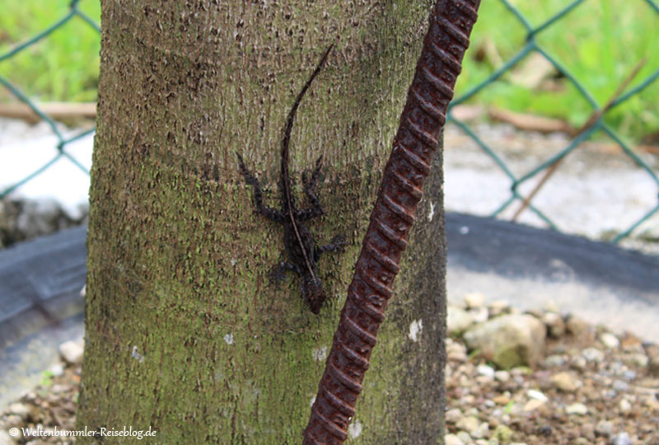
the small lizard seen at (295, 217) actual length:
15.0 centimeters
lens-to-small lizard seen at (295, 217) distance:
64.3 centimeters
